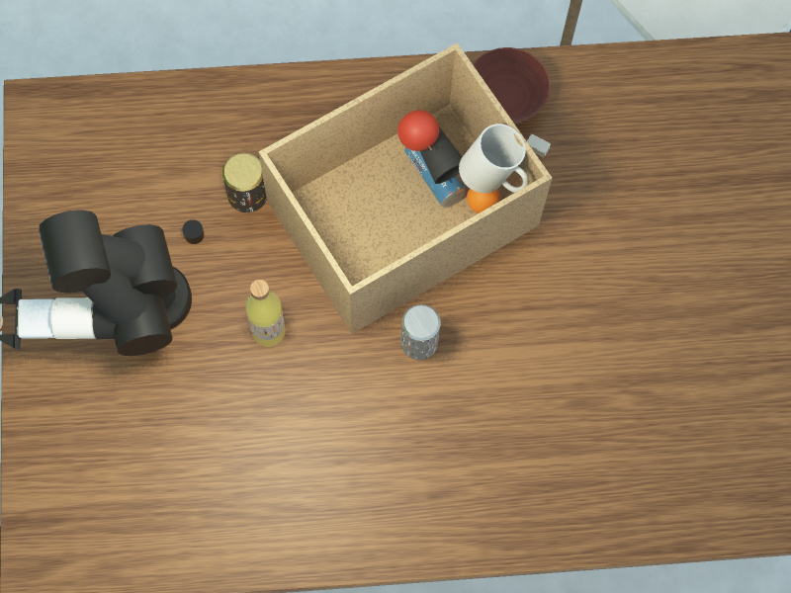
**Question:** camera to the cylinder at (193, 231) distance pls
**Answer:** ~2.75 m

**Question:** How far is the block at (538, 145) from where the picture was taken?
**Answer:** ~2.82 m

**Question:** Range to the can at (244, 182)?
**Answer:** ~2.69 m

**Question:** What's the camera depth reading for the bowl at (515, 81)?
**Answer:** ~2.88 m

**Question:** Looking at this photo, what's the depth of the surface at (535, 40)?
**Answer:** ~3.95 m

